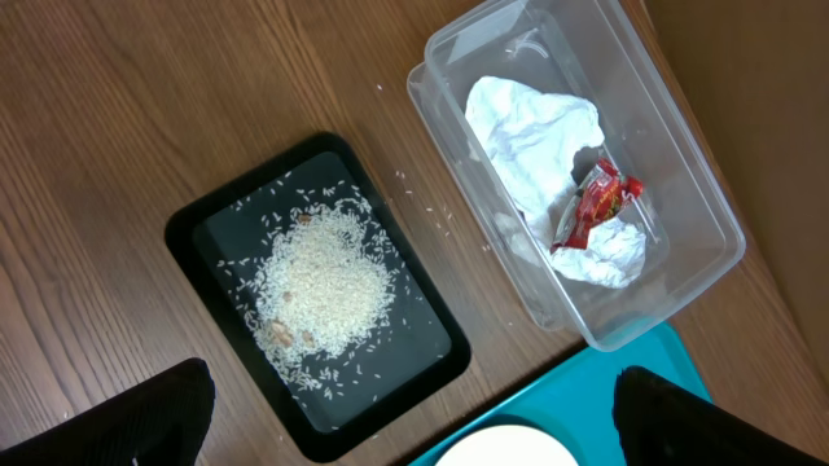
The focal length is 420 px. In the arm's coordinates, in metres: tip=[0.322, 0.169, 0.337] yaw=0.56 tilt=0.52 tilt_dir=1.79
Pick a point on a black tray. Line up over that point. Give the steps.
Black tray: at (220, 227)
Going straight down, the gripper lands at: (350, 278)
Gap right in the picture ≈ -0.126 m
Gap up in the picture ≈ 0.049 m
Picture right, in the arm's axes = (cos(yaw), sin(yaw)) = (cos(0.56), sin(0.56)) = (0.847, 0.531)
Picture up, in the arm's axes = (-sin(yaw), cos(yaw)) = (-0.531, 0.847)
Move = gap right × picture right + gap up × picture up = -0.126 × (0.847, 0.531) + 0.049 × (-0.531, 0.847) = (-0.133, -0.025) m
New position = tip + move = (0.322, 0.169) + (-0.133, -0.025) = (0.189, 0.144) m
Length of the move = √((-0.133)² + (-0.025)²) = 0.135 m
Lined up to begin with (within 0.02 m)? 0.135 ≥ 0.02, so no
